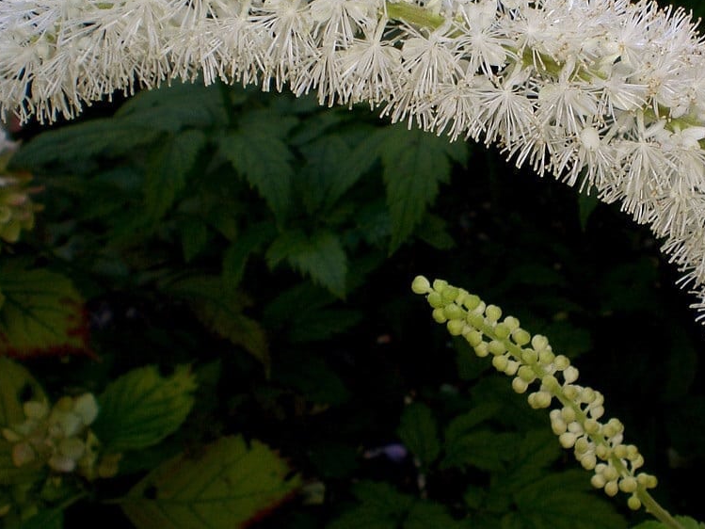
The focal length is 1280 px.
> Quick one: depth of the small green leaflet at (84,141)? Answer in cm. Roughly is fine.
39 centimetres
